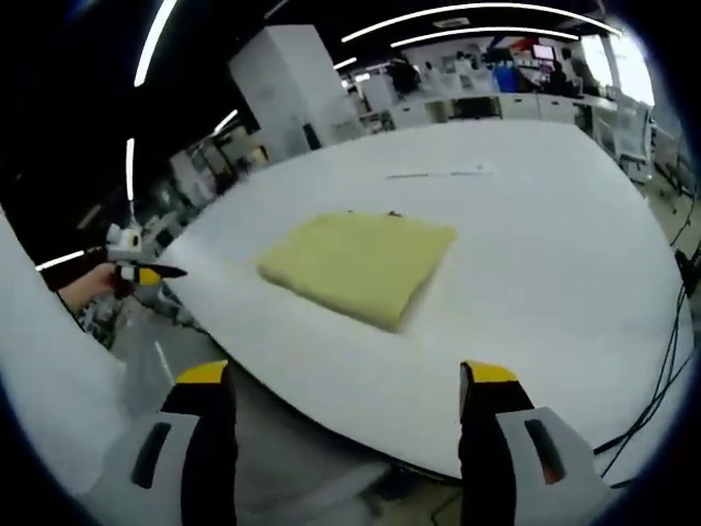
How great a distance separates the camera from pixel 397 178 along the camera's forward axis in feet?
1.946

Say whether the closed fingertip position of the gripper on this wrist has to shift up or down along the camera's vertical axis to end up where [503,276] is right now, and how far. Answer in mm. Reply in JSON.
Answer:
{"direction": "up", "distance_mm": 38}

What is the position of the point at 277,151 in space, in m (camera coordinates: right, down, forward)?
(-1.058, -1.722, 3.177)

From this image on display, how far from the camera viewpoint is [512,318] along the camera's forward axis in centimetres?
21.3

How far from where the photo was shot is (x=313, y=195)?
738 millimetres

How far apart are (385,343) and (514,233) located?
26.2 centimetres

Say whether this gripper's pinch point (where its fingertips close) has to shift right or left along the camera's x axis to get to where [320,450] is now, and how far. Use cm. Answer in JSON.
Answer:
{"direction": "left", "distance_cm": 3.9}

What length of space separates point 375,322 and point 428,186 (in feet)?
1.180

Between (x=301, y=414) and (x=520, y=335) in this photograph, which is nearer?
(x=520, y=335)

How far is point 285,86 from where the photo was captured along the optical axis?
2.302m

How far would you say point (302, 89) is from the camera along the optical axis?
231.1cm

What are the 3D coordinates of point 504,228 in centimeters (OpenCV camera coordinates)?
(25.6, -5.7, 31.3)

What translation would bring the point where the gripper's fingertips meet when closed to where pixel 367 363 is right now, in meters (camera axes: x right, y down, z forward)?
(0.013, 0.061, 0.127)

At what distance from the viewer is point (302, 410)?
235mm

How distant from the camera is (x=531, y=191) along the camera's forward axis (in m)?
0.342

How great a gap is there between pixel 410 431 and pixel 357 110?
297.9 centimetres

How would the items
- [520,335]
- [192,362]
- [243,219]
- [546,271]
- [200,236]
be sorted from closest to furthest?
1. [520,335]
2. [546,271]
3. [192,362]
4. [243,219]
5. [200,236]

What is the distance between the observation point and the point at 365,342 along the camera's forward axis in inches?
10.94

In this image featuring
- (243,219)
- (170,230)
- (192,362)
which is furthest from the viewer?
(170,230)

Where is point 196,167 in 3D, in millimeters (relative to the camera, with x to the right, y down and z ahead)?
(-4135, -2669, 5050)

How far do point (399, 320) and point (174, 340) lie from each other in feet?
1.804

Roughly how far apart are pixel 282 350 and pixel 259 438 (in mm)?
138

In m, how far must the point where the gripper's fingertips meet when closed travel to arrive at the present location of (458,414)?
0.137

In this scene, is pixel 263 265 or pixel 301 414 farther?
pixel 263 265

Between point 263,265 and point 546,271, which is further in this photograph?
point 263,265

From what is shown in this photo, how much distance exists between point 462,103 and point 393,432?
356.9 cm

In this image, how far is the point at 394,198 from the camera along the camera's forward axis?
512mm
